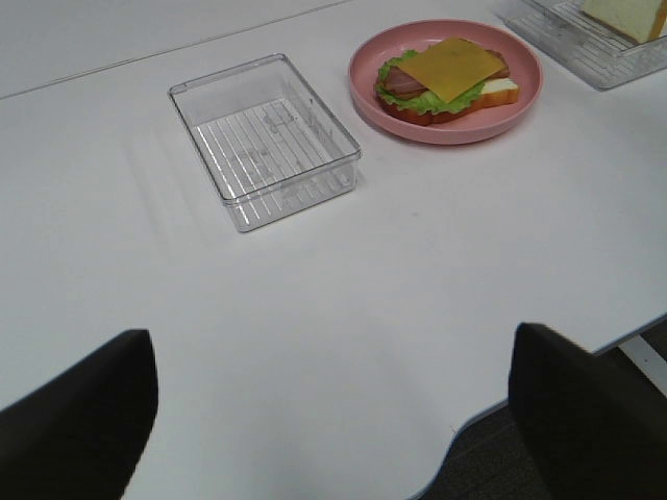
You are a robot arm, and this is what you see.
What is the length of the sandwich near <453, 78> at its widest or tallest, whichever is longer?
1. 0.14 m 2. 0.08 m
1. 0.14 m
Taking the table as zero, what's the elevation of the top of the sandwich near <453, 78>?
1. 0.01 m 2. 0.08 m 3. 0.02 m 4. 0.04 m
4. 0.04 m
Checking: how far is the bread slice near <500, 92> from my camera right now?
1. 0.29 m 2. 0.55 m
2. 0.55 m
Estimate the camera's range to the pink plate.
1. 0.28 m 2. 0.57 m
2. 0.57 m
